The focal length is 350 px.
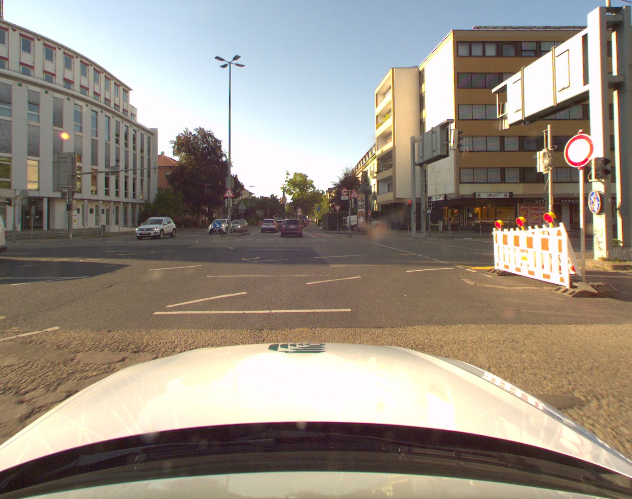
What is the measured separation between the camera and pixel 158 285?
7.17 m

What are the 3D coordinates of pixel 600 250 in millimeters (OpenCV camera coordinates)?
(7788, -27, 10182)

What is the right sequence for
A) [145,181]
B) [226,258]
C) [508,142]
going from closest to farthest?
[226,258], [508,142], [145,181]

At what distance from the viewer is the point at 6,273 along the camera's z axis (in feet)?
28.3

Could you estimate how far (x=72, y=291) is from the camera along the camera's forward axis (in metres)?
6.59

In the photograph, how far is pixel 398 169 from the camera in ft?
125

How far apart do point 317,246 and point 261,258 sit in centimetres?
611

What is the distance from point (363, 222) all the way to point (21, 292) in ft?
107

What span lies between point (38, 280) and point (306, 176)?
200 feet

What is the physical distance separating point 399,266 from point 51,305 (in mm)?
7955

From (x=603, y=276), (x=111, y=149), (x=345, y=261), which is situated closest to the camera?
(x=603, y=276)

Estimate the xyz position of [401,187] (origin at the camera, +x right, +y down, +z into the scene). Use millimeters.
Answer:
(9351, -6811, 38439)

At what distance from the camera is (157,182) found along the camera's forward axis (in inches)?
2204

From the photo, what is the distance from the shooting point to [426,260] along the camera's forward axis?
11347 mm

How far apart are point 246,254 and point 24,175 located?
34511mm

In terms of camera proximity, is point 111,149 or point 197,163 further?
point 197,163

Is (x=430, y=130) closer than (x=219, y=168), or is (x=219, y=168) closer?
(x=430, y=130)

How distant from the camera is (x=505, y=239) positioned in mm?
8709

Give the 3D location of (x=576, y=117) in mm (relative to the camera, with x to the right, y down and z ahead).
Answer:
(23173, -11775, 31576)

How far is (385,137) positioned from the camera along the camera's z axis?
4456 cm

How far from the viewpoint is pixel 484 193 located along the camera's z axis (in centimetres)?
3123

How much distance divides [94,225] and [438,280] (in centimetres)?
4718

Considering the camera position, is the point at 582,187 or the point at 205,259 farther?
the point at 582,187
